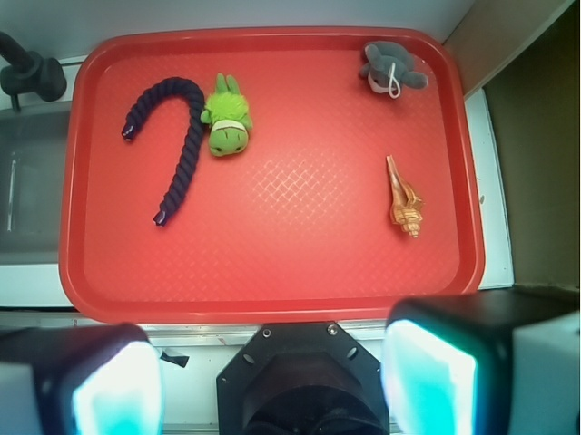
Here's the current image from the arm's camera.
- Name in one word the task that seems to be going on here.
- Sorting
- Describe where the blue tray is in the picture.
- The tray is red, in the centre.
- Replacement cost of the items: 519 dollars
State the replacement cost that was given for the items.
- The replacement cost given is 519 dollars.
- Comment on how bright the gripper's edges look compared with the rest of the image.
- The gripper parts at the bottom have glaring cyan-white patches, while the rest is evenly lit.
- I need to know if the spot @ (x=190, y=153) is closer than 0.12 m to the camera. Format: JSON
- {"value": false}
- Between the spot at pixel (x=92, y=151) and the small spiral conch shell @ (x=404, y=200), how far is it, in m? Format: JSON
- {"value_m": 0.327}
